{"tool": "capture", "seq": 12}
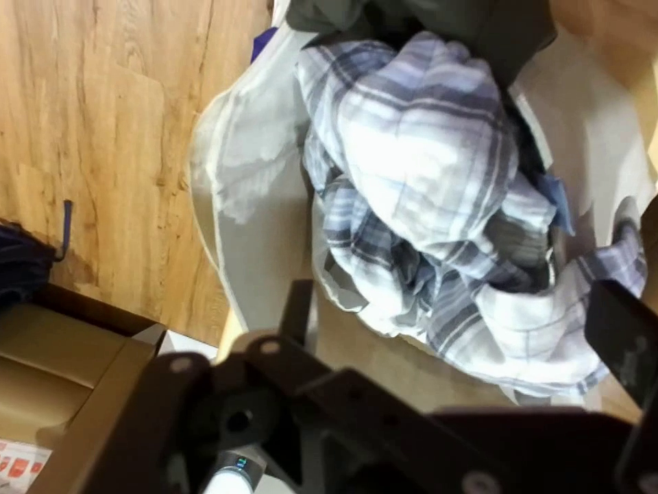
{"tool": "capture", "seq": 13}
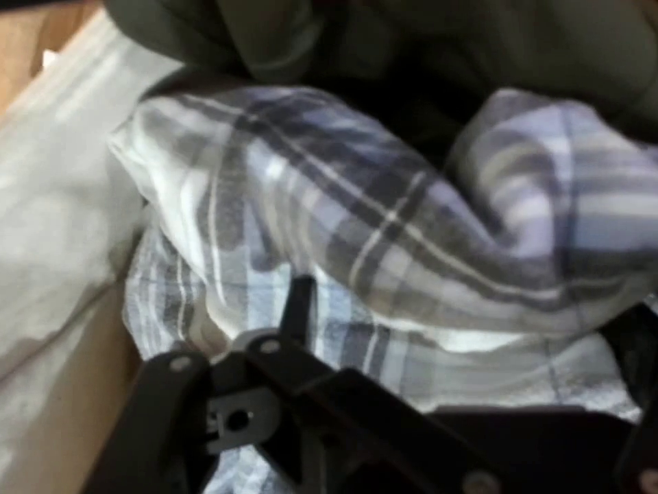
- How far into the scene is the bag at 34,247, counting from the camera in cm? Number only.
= 16.9
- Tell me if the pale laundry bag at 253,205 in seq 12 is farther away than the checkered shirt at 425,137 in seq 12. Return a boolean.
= true
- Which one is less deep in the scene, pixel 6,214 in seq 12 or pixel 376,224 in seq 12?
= pixel 376,224 in seq 12
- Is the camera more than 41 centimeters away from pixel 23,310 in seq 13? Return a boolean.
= false
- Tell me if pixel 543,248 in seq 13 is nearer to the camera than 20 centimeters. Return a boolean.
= true
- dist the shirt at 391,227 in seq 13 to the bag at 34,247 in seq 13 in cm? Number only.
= 11.9
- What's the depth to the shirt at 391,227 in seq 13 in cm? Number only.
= 12.6
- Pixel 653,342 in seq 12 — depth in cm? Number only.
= 12.1
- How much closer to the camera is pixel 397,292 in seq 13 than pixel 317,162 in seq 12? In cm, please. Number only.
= 29.8
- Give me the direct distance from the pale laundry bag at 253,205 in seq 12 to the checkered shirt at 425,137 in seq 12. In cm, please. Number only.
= 20.9
